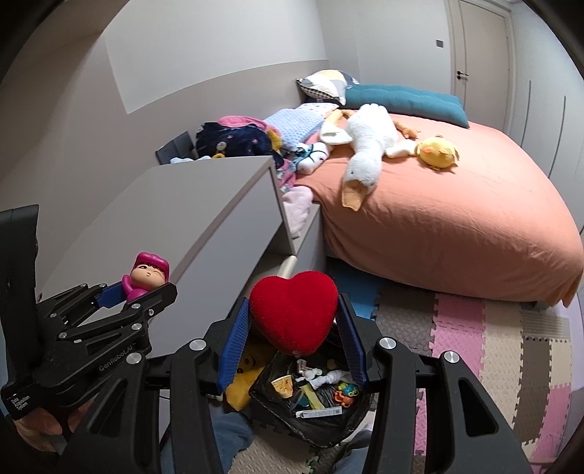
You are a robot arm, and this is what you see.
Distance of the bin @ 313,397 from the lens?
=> It's roughly 0.699 metres from the lens.
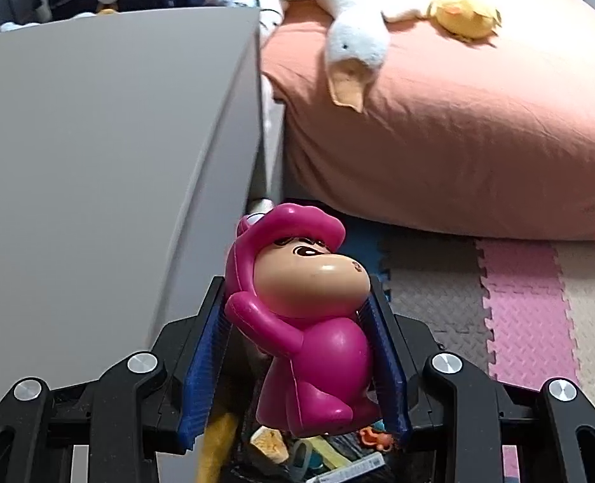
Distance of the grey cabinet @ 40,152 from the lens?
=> It's roughly 0.241 metres from the lens.
